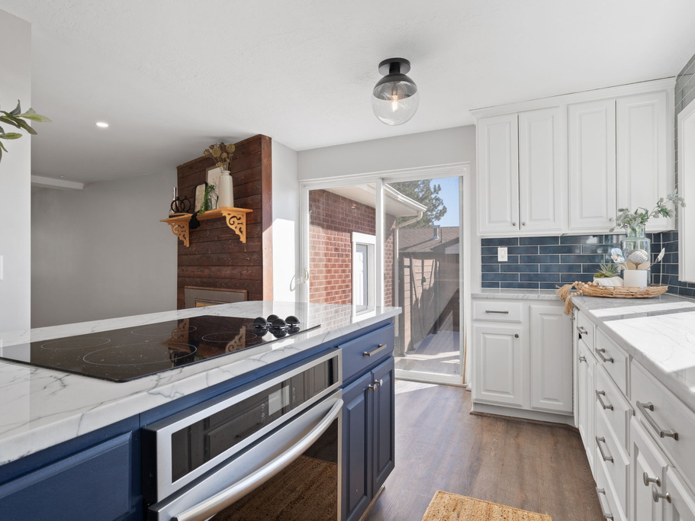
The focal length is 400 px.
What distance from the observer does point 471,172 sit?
353cm

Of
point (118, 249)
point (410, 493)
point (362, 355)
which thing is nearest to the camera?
point (362, 355)

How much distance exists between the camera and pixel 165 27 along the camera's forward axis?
6.68 feet

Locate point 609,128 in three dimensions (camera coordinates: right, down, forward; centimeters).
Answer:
(177, -89, 273)

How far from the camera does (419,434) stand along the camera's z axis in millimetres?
2556

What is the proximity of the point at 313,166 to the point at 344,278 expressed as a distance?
1.21m

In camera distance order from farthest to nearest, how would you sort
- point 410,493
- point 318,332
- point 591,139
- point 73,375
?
point 591,139, point 410,493, point 318,332, point 73,375

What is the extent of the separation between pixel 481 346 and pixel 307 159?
255 cm

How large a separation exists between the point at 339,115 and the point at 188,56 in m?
1.26

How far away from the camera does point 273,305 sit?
81.4 inches

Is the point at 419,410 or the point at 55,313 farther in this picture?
the point at 55,313

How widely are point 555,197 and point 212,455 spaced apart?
2.84m

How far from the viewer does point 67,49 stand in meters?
2.23

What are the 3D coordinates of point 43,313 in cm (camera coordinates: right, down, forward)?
(-478, 84, 625)

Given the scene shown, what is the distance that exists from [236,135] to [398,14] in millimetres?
2206

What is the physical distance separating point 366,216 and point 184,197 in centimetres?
197

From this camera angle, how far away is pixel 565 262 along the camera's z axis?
3084mm

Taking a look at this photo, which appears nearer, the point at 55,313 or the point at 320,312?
the point at 320,312

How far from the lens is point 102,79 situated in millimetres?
2606

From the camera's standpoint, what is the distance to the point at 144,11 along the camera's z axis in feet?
6.25

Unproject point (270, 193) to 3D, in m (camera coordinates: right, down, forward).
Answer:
(-0.74, -0.64, 3.83)

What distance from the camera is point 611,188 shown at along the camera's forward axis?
273 cm

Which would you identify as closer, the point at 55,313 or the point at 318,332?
the point at 318,332
